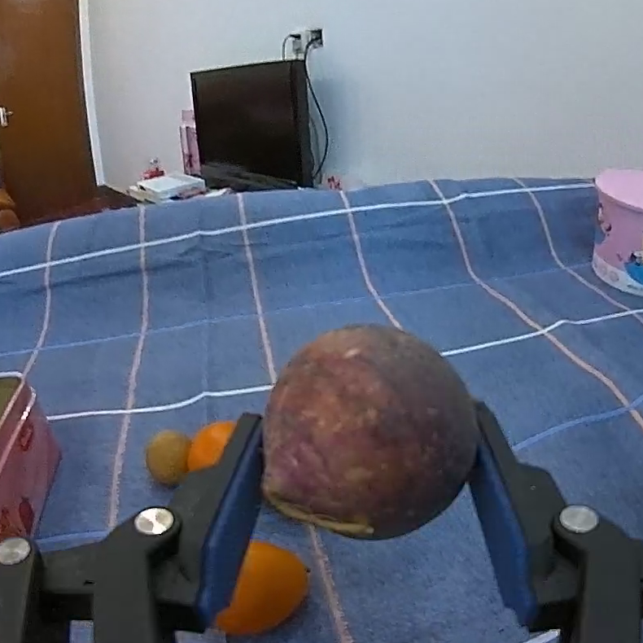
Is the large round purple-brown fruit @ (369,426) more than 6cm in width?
no

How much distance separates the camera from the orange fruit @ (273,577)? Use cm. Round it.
The orange fruit @ (273,577) sits about 15cm away.

